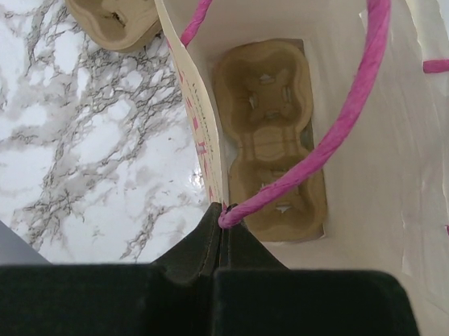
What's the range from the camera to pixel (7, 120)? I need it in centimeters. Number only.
45.6
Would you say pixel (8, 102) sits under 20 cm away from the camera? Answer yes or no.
No.
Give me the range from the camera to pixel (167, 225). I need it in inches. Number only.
17.2
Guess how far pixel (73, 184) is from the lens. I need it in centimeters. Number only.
45.2
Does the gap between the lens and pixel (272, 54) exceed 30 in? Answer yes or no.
No.
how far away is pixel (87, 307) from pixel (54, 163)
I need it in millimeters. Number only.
477
